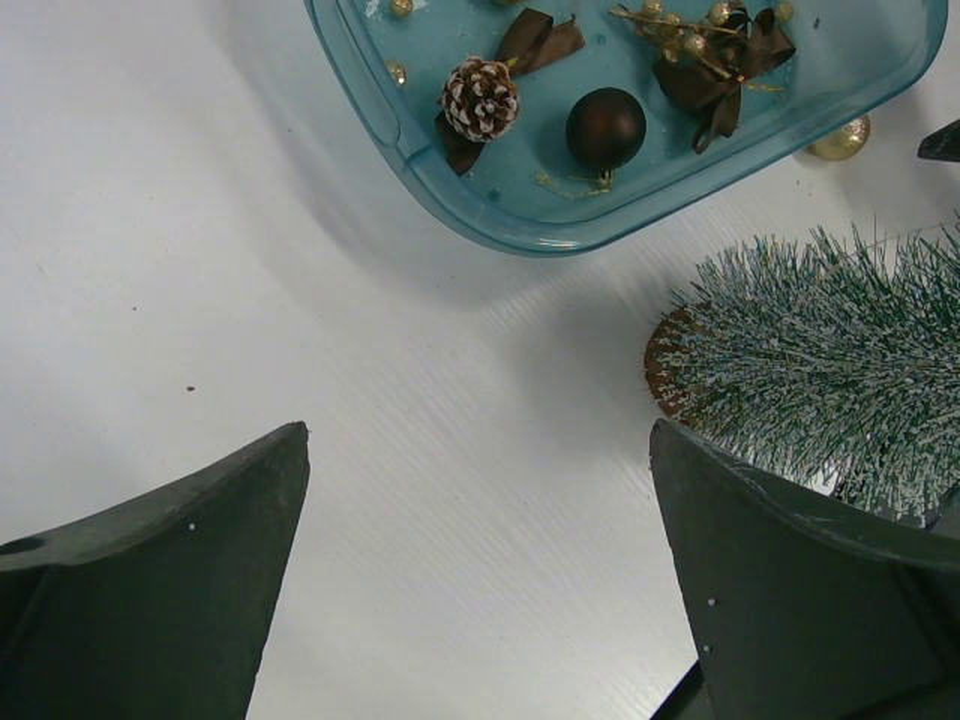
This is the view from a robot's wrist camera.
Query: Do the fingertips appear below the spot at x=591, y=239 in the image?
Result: yes
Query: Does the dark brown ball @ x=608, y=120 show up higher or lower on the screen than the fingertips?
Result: higher
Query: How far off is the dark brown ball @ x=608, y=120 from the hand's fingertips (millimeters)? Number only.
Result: 256
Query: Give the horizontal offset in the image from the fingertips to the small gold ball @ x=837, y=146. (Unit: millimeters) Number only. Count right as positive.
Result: 251
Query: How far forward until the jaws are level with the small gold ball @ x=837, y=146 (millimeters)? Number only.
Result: 296
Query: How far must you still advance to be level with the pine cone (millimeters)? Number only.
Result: 242
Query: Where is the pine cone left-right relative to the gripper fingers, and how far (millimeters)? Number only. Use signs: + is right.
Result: 1
